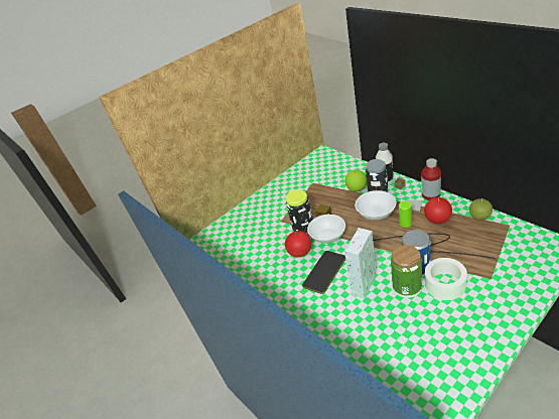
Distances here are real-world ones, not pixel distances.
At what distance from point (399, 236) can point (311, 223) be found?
0.27 m

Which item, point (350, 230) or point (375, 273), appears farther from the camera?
point (350, 230)

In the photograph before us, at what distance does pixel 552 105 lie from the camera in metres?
1.27

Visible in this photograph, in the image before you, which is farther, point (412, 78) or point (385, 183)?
point (412, 78)

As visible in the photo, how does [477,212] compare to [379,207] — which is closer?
[477,212]

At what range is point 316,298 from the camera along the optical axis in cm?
121.4

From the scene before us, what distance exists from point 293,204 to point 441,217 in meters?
0.44

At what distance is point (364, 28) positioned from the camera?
1.63 metres

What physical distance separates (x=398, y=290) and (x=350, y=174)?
1.610ft

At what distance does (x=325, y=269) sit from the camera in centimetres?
127.7

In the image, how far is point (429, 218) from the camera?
1304 mm

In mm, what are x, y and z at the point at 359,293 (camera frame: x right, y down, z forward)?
(214, 225, 1172)

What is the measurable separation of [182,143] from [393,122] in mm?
874

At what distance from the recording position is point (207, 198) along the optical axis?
1516mm

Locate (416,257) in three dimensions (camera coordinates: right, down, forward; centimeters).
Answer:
(34.0, 11.9, 108.0)

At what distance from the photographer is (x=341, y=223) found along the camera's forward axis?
1.38 meters

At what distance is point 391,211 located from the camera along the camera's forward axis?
1.36 metres
